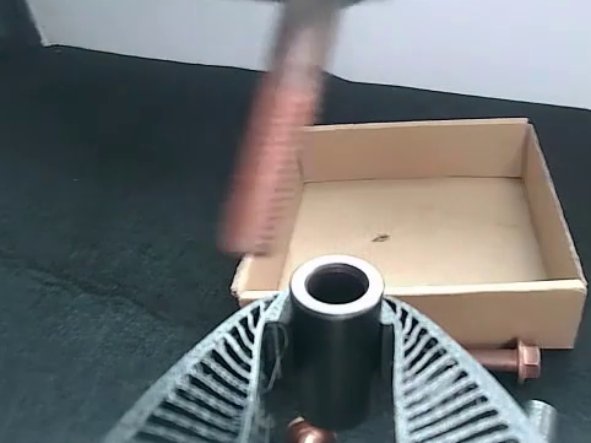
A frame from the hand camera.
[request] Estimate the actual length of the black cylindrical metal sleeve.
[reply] 4.2 cm
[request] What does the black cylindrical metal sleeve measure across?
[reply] 2.0 cm
